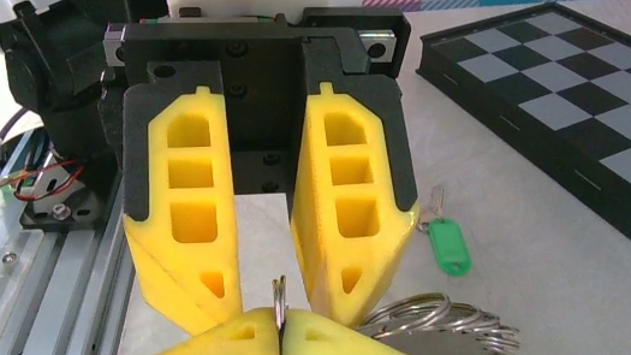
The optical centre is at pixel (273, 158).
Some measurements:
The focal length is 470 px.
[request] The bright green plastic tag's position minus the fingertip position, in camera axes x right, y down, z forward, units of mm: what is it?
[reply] 123, 31, 236
